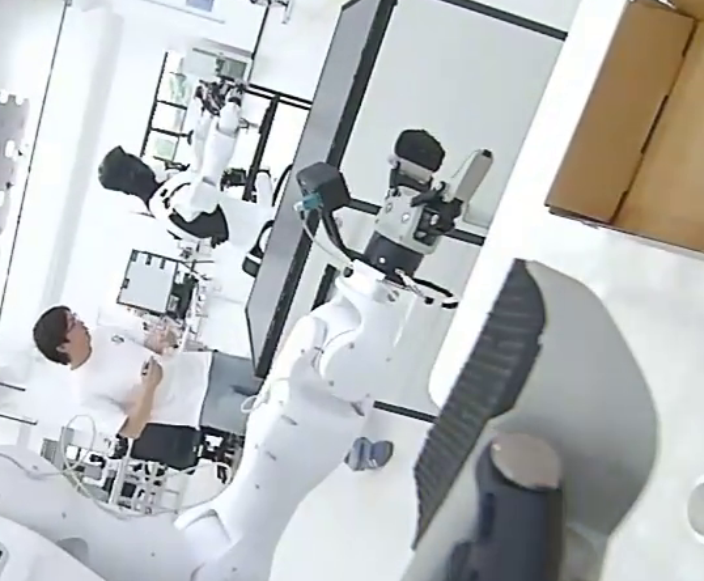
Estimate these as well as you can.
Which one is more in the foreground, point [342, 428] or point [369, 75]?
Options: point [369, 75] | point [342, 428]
point [342, 428]
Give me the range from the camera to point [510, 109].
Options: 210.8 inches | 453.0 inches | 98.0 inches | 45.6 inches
45.6 inches
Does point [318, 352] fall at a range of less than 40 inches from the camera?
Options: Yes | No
Yes
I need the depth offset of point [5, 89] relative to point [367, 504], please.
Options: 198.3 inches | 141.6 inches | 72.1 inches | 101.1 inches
101.1 inches
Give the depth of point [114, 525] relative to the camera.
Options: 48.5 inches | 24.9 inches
24.9 inches
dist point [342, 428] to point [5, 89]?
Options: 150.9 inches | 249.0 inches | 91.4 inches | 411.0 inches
249.0 inches
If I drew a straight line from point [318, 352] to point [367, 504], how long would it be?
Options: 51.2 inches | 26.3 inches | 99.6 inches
99.6 inches
